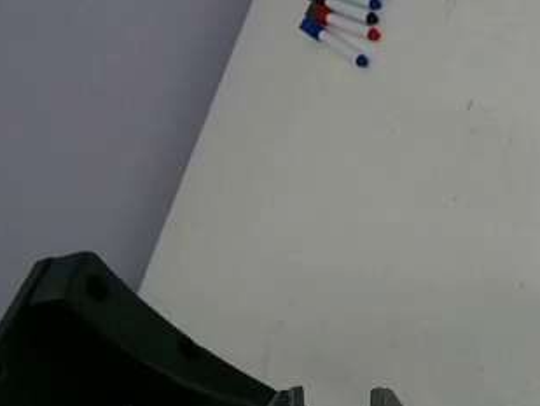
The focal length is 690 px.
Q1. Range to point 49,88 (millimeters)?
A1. Approx. 714 mm

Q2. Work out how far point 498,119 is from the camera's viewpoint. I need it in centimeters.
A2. Approx. 42.5 cm

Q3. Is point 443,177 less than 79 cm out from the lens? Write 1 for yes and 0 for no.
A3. 1

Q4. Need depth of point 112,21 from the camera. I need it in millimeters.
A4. Approx. 728 mm

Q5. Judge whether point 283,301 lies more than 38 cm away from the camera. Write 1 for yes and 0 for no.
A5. 1

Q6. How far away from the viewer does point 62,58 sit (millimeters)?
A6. Approx. 714 mm

